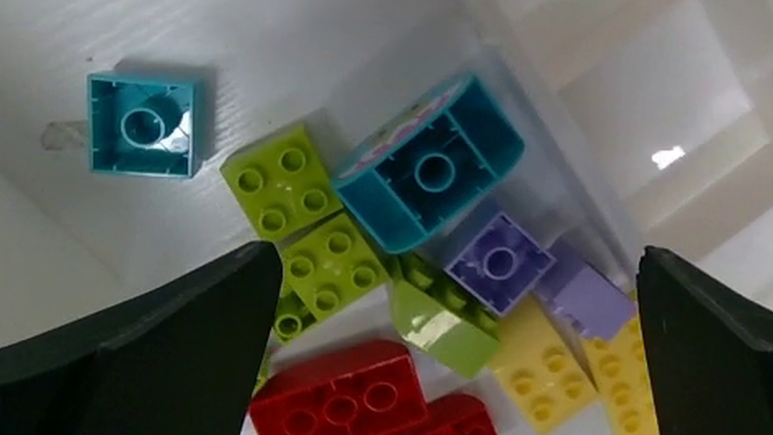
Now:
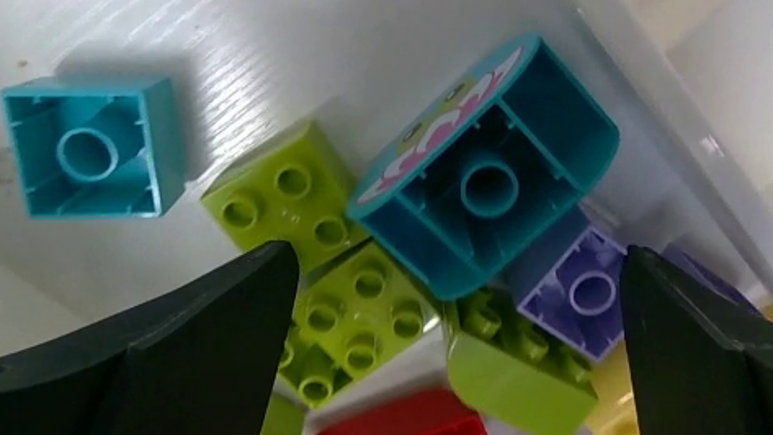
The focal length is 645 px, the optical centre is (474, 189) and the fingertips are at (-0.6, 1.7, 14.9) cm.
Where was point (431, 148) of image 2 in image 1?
[397, 141]
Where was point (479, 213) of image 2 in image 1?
[427, 189]
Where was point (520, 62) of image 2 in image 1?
[461, 89]
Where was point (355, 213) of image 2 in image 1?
[337, 184]
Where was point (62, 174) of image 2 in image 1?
[119, 141]
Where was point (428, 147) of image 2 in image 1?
[395, 141]
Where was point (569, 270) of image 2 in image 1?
[484, 244]
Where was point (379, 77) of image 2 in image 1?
[356, 95]
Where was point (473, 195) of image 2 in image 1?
[423, 176]
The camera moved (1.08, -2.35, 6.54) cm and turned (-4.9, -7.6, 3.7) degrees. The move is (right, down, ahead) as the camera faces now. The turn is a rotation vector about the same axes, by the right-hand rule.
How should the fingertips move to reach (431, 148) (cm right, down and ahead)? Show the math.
In image 1: (397, 141)
Lens distortion: small
Corrected for the turn = (397, 141) rotated by (4.9, 7.6, -3.7) degrees = (478, 88)
Parallax in y = 88 − 148 = -60 px
Pixels from centre = 88 − 189 = -101 px
Depth = (focal length × move down − pixels from centre × move ahead) ÷ parallax = (645 × (-2.35) − (-101) × 6.54) ÷ (-60) = (-1515.75 − (-660.54)) ÷ (-60) = -855.21 ÷ (-60) = 14.3 cm
Right of the camera = (x − centre x) × depth ÷ focal length = (431 − 474) × 14.3 ÷ 645 = -1.0 cm
Down from the camera = (y − centre y) × depth ÷ focal length = (148 − 189) × 14.3 ÷ 645 = -0.9 cm
Offset = (right, down, depth) − fingertips = (-1.0, -0.9, 14.3) − (-0.6, 1.7, 14.9) = (-0.4, -2.6, -0.6) cm
Between the fingers? no
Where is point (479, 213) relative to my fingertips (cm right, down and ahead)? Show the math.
In image 1: (427, 189)
Lens distortion: small
Corrected for the turn = (427, 189) rotated by (4.9, 7.6, -3.7) degrees = (511, 134)
Parallax in y = 134 − 213 = -79 px
Pixels from centre = 134 − 189 = -55 px
Depth = (focal length × move down − pixels from centre × move ahead) ÷ parallax = (645 × (-2.35) − (-55) × 6.54) ÷ (-79) = (-1515.75 − (-359.7)) ÷ (-79) = -1156.05 ÷ (-79) = 14.6 cm
Right of the camera = (x − centre x) × depth ÷ focal length = (479 − 474) × 14.6 ÷ 645 = 0.1 cm
Down from the camera = (y − centre y) × depth ÷ focal length = (213 − 189) × 14.6 ÷ 645 = 0.5 cm
Offset = (right, down, depth) − fingertips = (0.1, 0.5, 14.6) − (-0.6, 1.7, 14.9) = (0.7, -1.2, -0.3) cm
Between the fingers? maybe
